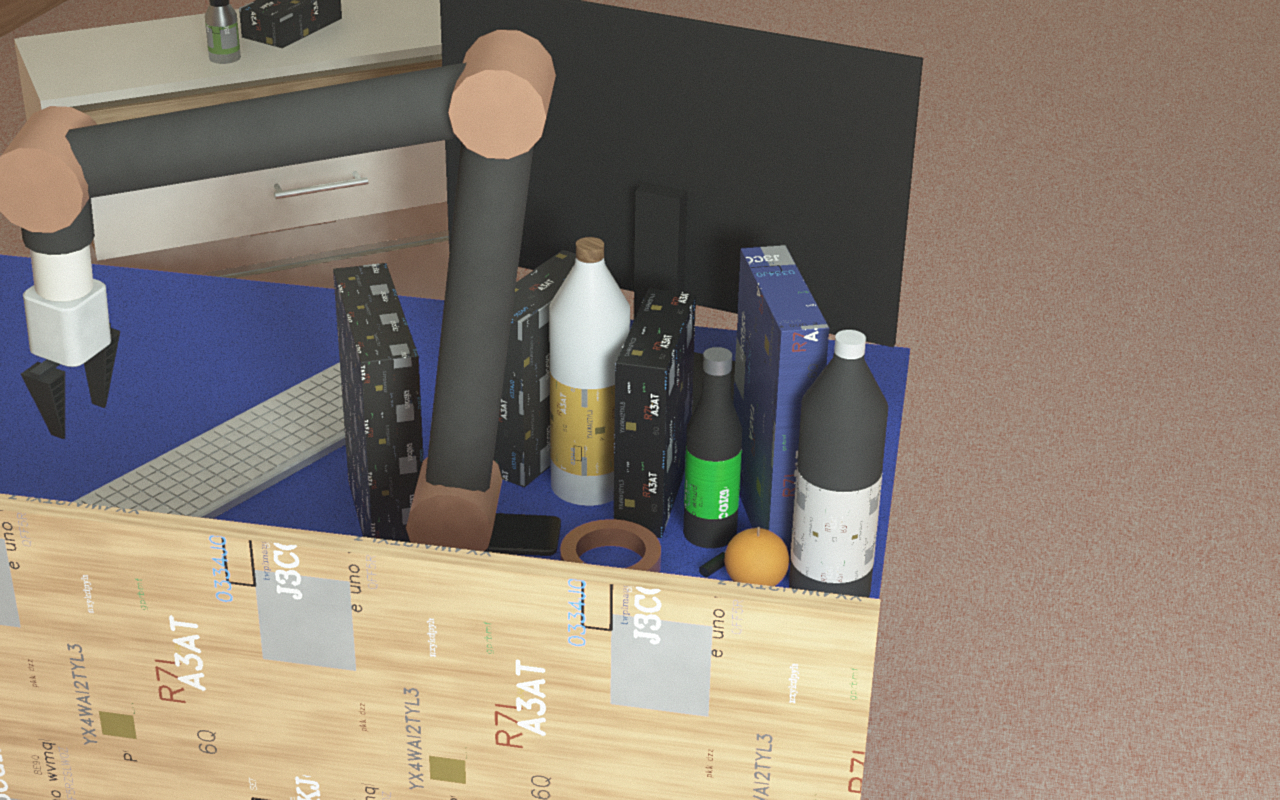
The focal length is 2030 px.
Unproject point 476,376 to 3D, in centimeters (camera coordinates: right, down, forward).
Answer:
(-15.0, -2.2, 185.9)

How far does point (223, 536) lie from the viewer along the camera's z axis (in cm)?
151.2

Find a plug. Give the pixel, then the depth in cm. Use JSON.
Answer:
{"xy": [713, 565], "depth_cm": 218.9}

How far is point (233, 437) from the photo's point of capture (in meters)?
2.376

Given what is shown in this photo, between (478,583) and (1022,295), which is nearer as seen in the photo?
(478,583)

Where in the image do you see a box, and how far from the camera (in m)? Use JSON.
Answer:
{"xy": [653, 408], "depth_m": 2.160}

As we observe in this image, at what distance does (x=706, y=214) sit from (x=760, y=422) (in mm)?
306

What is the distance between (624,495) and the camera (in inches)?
87.71

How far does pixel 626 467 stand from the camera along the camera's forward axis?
220.8cm

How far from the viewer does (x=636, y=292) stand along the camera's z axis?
95.43 inches

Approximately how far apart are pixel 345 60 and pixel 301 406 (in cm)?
85.2

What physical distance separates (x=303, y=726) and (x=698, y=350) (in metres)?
1.102

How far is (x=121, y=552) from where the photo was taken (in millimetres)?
1537

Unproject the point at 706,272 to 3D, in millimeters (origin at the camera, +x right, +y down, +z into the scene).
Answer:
(79, -151, 2403)

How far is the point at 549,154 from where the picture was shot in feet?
7.897

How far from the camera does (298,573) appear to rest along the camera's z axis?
1517 mm

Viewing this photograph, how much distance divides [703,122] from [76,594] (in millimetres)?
1010

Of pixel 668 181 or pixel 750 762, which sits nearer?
pixel 750 762

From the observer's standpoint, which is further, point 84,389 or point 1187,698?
point 1187,698
